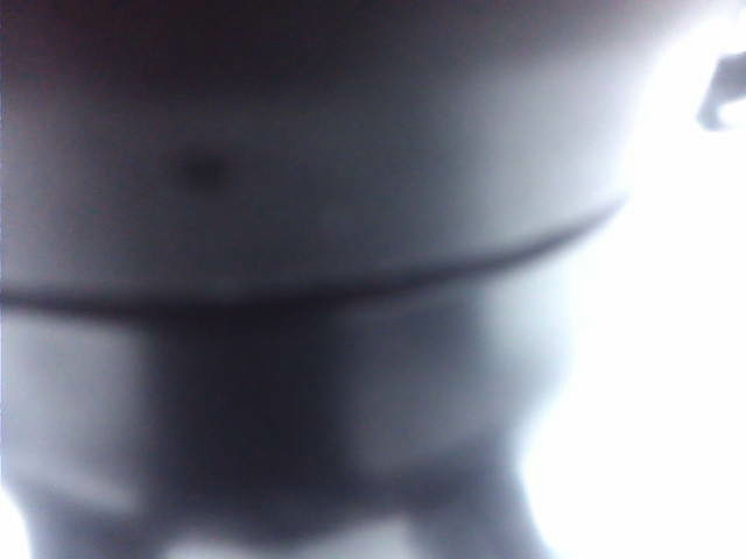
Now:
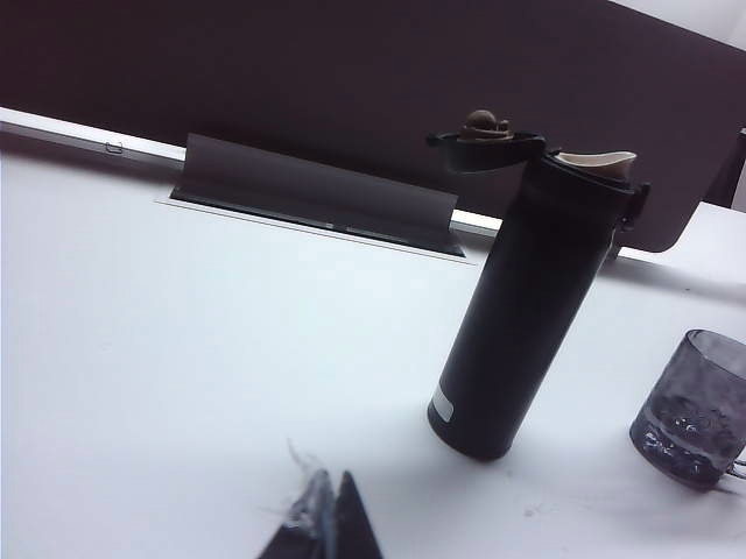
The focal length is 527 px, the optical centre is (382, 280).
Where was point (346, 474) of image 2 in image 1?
out of view
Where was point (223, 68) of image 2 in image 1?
out of view
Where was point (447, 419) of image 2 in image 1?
out of view
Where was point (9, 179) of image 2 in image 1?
out of view
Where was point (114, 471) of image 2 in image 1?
out of view
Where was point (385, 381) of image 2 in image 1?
out of view
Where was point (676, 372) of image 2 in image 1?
out of view
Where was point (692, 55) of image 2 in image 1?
out of view
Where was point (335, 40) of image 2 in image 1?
out of view
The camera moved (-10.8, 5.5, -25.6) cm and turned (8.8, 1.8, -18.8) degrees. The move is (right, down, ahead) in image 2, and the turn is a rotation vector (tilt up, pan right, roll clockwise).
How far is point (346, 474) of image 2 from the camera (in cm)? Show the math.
In image 1: out of view, so can't triangulate
Depth by eye ≈ 32.4 cm
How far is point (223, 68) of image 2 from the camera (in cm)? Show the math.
In image 1: out of view, so can't triangulate
Depth by eye ≈ 65.1 cm
